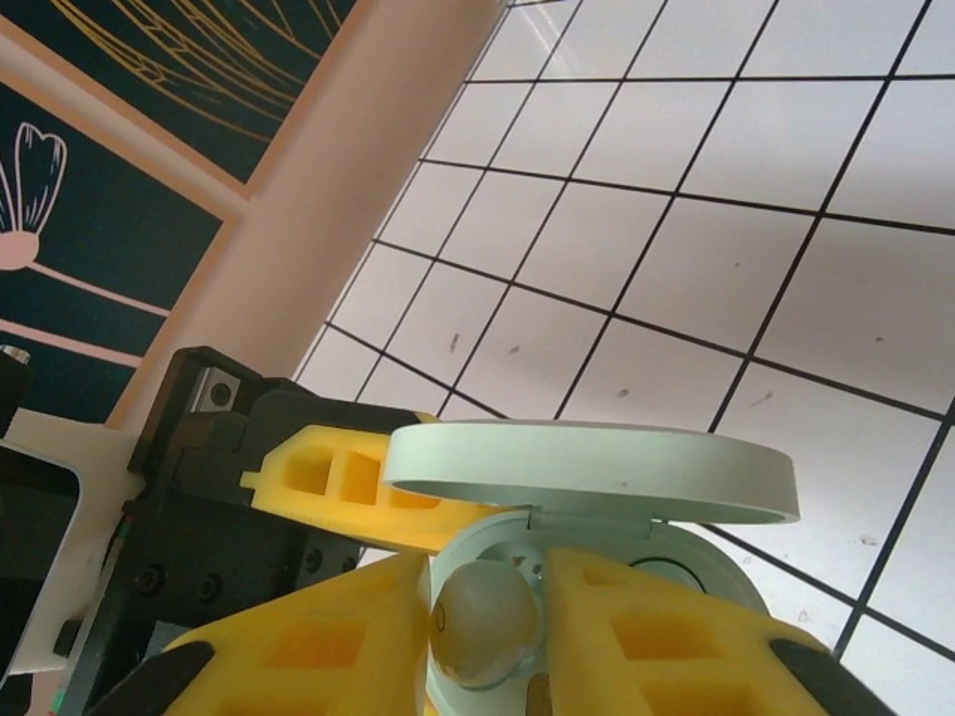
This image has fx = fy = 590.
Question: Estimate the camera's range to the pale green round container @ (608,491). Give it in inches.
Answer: Around 2.8 inches.

